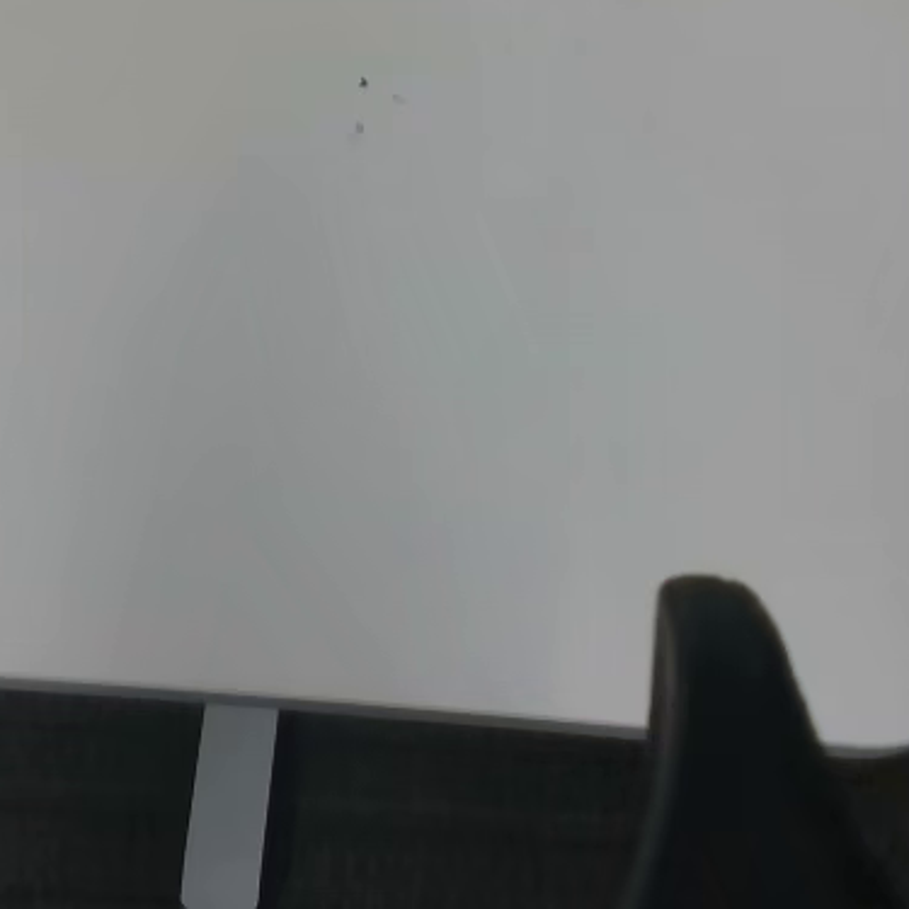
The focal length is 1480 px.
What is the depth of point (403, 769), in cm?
125.5
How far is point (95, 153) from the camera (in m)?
0.550
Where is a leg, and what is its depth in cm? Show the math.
Location: (236, 813)
Edge pixels: (192, 804), (264, 812)
Apparent span = sqrt((264 - 192)**2 + (812 - 804)**2) = 72 px
Physical span ~ 6.0 cm
Depth = focal length * physical span / apparent span = 1480 * 6.0 / 72 = 123.3 cm
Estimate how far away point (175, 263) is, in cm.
53.1
